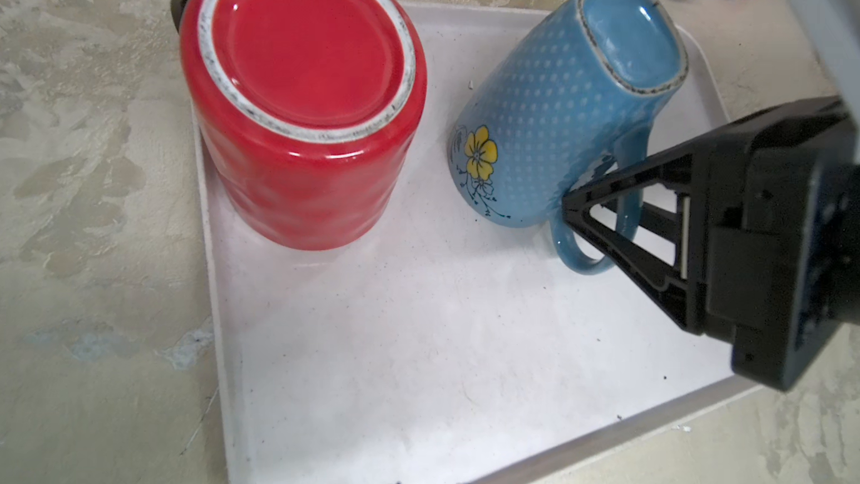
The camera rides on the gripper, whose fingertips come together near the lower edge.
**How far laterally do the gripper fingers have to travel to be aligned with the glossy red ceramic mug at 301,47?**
Left by 0.042 meters

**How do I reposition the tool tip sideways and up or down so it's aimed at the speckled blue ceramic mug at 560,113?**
Right by 0.053 meters and up by 0.068 meters

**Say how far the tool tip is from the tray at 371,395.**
0.090 meters

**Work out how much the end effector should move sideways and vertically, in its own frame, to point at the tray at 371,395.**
Left by 0.030 meters and down by 0.047 meters

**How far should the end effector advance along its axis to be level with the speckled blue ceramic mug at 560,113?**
0.103 meters

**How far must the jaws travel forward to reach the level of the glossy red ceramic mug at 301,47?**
0.073 meters

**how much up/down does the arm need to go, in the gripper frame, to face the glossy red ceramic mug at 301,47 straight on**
Up by 0.090 meters

